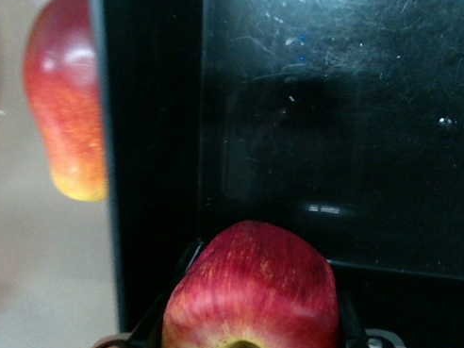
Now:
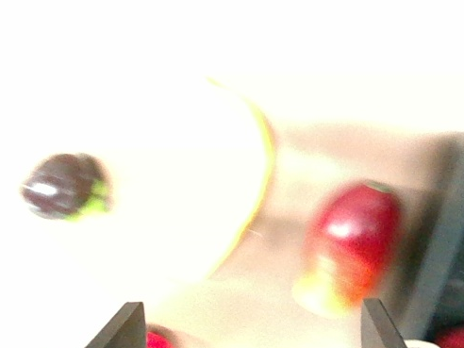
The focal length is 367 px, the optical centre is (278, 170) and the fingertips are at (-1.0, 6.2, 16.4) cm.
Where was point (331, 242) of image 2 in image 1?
[42, 82]
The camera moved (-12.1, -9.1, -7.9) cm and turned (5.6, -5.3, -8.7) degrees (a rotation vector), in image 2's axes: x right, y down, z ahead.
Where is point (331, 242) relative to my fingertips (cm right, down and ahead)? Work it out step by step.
Match in image 1: (42, 82)
Lens distortion: small
Without the rotation = (42, 82) rotated by (-5.6, 5.3, 8.7) degrees = (104, 93)
Shift in x = 104 - 331 = -227 px
Pixels from centre = 104 - 278 = -174 px
Depth = (focal length * move right - pixels from centre * move ahead) / shift = (367 * (-12.1) - (-174) * (-7.9)) / (-227) = (-4440.7 - 1374.6) / (-227) = -5815.3 / (-227) = 25.6 cm
Right of the camera = (x - centre x) * depth / focal length = (331 - 278) * 25.6 / 367 = 3.7 cm
Down from the camera = (y - centre y) * depth / focal length = (242 - 170) * 25.6 / 367 = 5.0 cm
Offset = (right, down, depth) - fingertips = (3.7, 5.0, 25.6) - (-1.0, 6.2, 16.4) = (4.7, -1.2, 9.2) cm
Between the fingers? no
